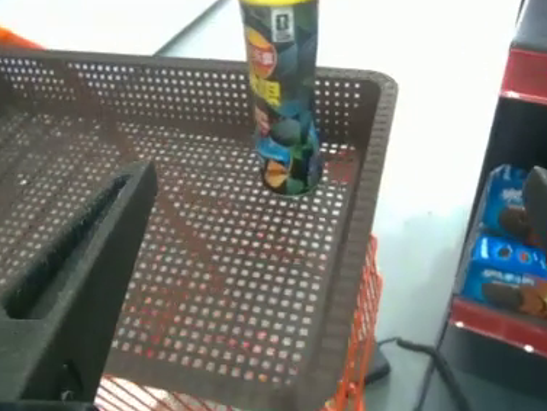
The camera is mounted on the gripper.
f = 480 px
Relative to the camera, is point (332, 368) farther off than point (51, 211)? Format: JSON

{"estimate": false}

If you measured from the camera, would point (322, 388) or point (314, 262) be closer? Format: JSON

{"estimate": "point (322, 388)"}

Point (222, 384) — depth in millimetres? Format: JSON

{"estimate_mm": 312}

